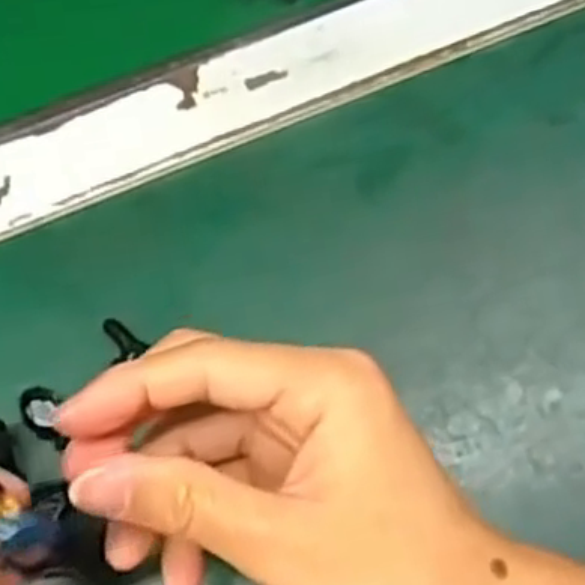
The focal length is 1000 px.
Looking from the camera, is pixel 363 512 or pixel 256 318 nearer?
pixel 363 512

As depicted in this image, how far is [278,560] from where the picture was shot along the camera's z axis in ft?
0.88

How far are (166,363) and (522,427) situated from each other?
0.518ft

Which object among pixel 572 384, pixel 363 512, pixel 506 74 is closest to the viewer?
pixel 363 512

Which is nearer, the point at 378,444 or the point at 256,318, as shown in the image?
the point at 378,444

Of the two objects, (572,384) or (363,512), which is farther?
(572,384)

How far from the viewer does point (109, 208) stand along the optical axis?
0.40 meters

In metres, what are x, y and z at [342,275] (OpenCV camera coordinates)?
(0.020, -0.006, 0.392)

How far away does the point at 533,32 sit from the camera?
419 millimetres

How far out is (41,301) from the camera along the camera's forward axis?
15.40 inches

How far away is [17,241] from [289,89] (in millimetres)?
126

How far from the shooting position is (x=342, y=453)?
273 millimetres

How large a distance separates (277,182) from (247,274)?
1.56 inches

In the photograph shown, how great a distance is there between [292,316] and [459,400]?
0.07m

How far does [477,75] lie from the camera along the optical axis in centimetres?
41.6

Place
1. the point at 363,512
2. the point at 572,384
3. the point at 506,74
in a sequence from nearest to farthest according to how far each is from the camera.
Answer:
the point at 363,512 → the point at 572,384 → the point at 506,74

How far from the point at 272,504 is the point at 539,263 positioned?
0.17 metres

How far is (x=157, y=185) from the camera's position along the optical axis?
1.332ft

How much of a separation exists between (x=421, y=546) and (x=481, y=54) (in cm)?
23.0

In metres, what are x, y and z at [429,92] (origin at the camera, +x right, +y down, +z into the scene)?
(0.057, -0.082, 0.411)

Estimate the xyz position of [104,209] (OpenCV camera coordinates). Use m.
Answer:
(-0.074, -0.033, 0.404)

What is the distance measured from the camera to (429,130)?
406mm

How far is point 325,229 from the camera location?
1.306 ft
